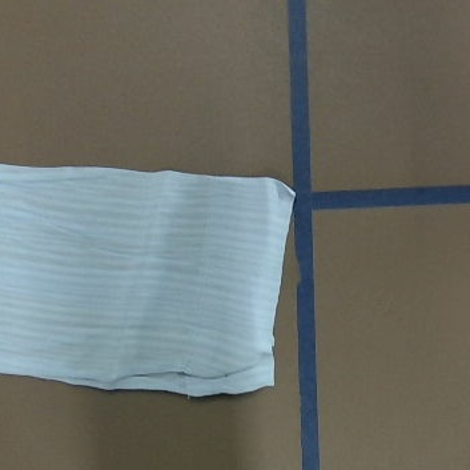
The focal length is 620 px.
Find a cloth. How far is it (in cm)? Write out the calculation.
Pixel: (89, 276)
Opposite edges: (57, 379), (78, 166)
Apparent size = √((78 - 57)² + (379 - 166)²) = 214 px
True size ≈ 12.1 cm
Depth = focal length · true size / apparent size = 620 · 12.1 / 214 = 35.1 cm
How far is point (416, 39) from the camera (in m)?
0.338
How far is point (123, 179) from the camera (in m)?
0.348
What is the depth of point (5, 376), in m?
0.357
